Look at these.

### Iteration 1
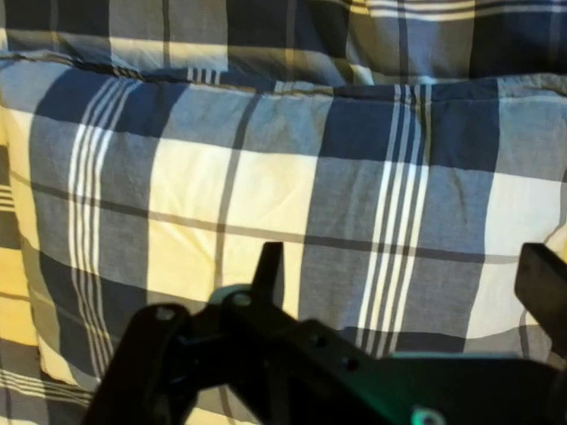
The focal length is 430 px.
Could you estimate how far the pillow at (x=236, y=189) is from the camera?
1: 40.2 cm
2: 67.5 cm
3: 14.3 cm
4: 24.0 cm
1

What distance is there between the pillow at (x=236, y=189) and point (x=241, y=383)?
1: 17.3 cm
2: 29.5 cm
2

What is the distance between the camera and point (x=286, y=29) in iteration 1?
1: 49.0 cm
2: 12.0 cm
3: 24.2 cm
1


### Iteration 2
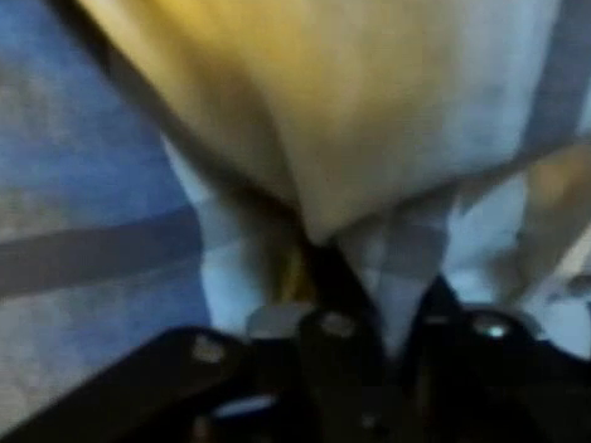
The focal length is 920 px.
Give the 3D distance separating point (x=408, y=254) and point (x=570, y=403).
3.2 cm


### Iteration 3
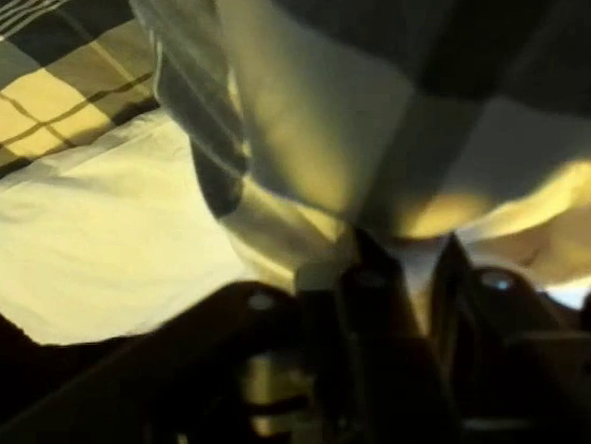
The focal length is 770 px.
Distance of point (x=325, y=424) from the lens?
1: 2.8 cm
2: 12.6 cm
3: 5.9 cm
2

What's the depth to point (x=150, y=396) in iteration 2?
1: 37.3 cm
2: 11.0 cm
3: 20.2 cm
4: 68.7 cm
2

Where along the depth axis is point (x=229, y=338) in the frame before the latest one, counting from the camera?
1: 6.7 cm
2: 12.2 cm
2

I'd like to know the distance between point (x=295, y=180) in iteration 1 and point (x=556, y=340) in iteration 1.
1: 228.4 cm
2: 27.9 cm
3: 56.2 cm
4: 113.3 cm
2

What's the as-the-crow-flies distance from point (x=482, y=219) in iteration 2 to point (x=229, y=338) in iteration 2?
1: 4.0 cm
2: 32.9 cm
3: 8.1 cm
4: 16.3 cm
1

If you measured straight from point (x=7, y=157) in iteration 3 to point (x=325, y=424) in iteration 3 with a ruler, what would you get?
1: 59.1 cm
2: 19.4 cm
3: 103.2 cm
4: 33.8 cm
3

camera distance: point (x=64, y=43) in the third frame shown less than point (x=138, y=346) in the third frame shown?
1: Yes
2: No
2

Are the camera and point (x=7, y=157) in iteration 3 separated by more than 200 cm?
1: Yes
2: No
2

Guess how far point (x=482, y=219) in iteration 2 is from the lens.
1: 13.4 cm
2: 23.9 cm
1

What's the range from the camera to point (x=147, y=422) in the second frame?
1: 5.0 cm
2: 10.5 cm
2

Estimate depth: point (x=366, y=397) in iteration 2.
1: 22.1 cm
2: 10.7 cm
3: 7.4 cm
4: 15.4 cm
2

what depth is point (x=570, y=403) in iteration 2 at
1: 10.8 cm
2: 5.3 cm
1

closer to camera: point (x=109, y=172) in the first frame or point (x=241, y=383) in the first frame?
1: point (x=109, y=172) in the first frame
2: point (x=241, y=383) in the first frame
2

